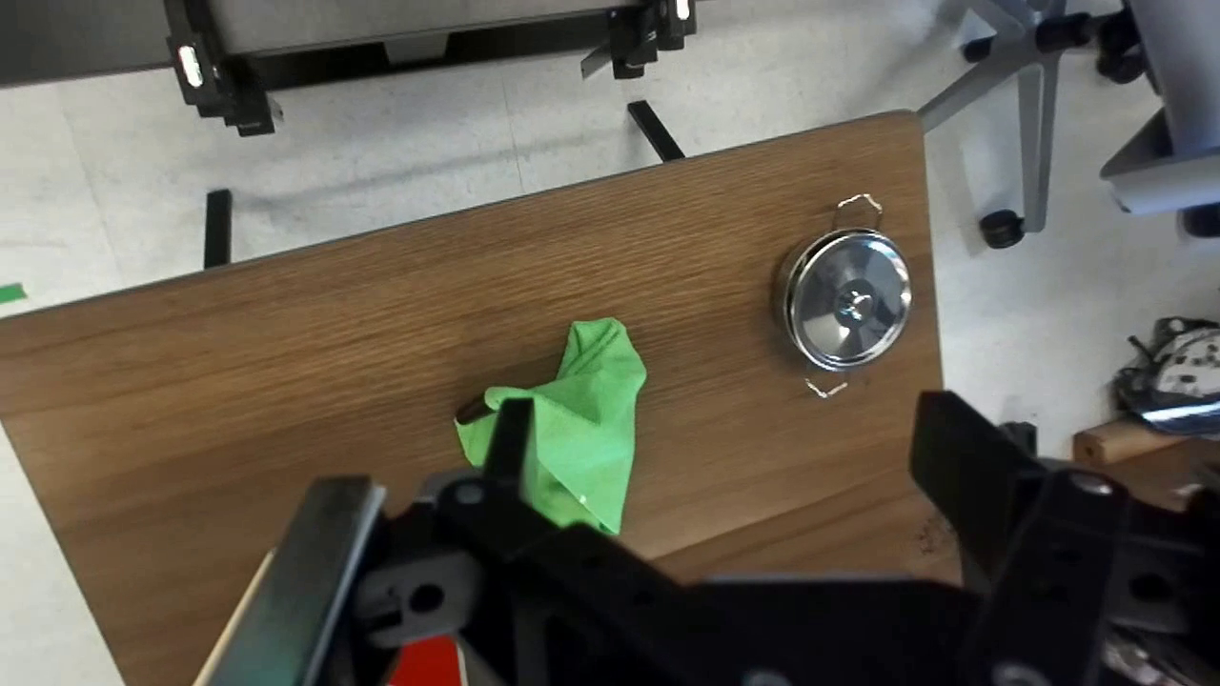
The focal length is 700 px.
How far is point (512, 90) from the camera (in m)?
1.139
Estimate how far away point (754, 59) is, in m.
1.212
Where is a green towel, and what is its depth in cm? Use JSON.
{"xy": [574, 484], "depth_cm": 46.0}
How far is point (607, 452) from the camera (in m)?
0.462
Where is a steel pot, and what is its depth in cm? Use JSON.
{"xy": [841, 298], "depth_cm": 47.7}
